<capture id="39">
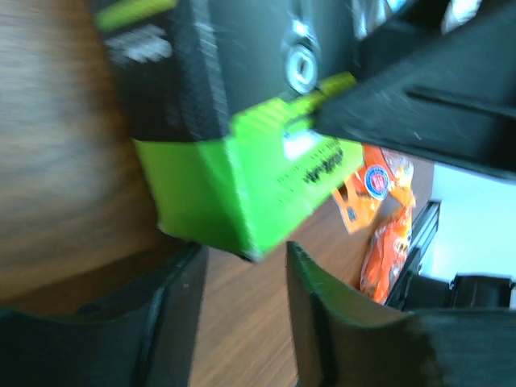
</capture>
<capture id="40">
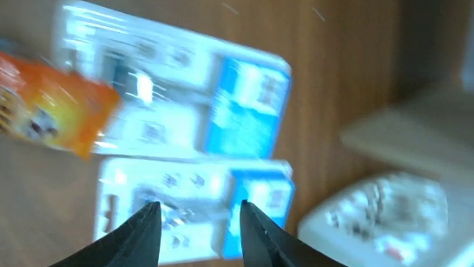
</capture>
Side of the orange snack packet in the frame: left.
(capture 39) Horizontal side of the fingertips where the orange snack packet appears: right
